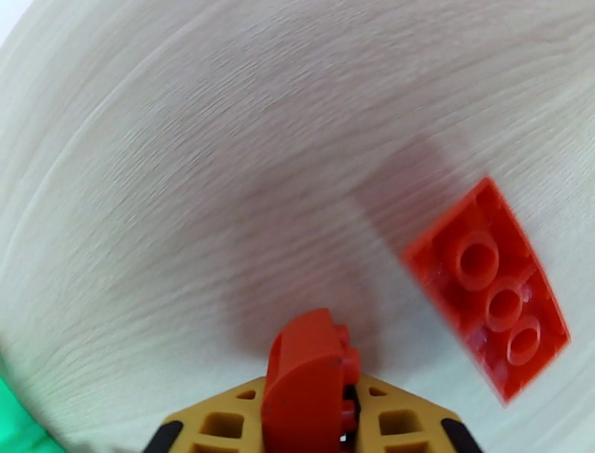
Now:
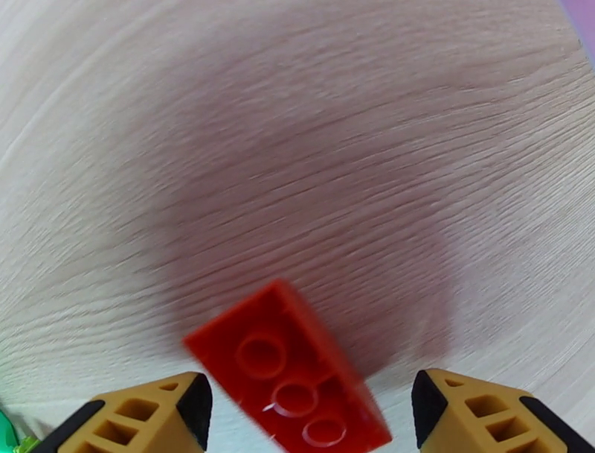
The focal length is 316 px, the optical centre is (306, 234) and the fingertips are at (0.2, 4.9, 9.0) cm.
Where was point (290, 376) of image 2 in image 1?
[501, 281]
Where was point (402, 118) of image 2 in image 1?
[515, 63]
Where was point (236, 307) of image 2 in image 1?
[458, 210]
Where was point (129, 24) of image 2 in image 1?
out of view
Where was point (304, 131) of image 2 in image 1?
[452, 70]
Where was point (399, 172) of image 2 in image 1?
[525, 104]
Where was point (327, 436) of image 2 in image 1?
[525, 347]
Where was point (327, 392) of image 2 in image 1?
[528, 293]
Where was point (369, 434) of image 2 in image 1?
[555, 334]
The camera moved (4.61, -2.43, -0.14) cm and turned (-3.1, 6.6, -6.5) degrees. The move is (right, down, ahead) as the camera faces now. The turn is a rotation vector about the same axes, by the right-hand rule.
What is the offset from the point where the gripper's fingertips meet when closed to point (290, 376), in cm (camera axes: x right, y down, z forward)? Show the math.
Match in image 1: (501, 281)
Lens distortion: too large to triangulate
Depth ≈ 7.8 cm
Right of the camera ≈ -0.4 cm
Down from the camera ≈ 3.8 cm
From the fingertips = (right, down, depth) − fingertips = (-0.4, 3.8, 7.8) − (0.2, 4.9, 9.0) = (-0.6, -1.1, -1.2) cm
Is that point where the fingertips would close? maybe
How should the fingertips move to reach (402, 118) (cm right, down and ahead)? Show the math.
Match in image 1: (515, 63)
Lens distortion: too large to triangulate
Depth ≈ 8.8 cm
Right of the camera ≈ 3.0 cm
Down from the camera ≈ -3.6 cm
From the fingertips = (right, down, depth) − fingertips = (3.0, -3.6, 8.8) − (0.2, 4.9, 9.0) = (2.8, -8.5, -0.2) cm
Is that point where the fingertips would close? no
